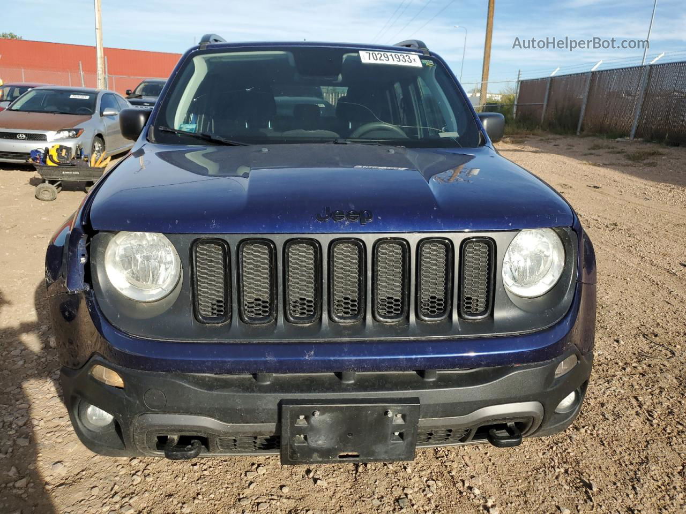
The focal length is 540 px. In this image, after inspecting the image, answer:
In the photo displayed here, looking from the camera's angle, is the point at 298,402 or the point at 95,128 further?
the point at 95,128

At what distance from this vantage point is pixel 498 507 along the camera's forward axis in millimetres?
2199

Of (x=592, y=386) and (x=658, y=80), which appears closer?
(x=592, y=386)

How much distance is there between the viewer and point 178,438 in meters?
1.89

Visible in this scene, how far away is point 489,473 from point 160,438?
1.42 m

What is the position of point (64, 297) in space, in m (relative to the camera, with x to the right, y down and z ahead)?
(-0.94, 0.14, 1.84)

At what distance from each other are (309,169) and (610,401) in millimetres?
2101

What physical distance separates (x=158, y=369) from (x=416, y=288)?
873mm

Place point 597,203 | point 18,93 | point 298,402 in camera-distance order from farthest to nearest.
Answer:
point 18,93 → point 597,203 → point 298,402

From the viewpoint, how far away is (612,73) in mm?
19734

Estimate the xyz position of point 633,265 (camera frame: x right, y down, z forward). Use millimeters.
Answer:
(2783, 85, 5227)

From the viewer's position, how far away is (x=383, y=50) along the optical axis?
3.43 m

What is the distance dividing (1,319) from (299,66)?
2772 mm

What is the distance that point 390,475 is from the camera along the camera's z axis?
2.38 meters

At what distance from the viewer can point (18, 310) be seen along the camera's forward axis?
4.02m

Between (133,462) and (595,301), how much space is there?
2059 mm

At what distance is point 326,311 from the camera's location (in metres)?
1.82

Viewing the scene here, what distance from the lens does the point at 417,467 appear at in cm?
244

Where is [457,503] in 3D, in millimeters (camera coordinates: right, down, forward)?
(467, 1005, 2225)

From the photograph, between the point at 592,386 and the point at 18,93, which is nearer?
the point at 592,386

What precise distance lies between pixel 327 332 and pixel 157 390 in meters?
0.57

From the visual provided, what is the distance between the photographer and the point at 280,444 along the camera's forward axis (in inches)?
71.4

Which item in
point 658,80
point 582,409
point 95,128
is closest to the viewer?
point 582,409
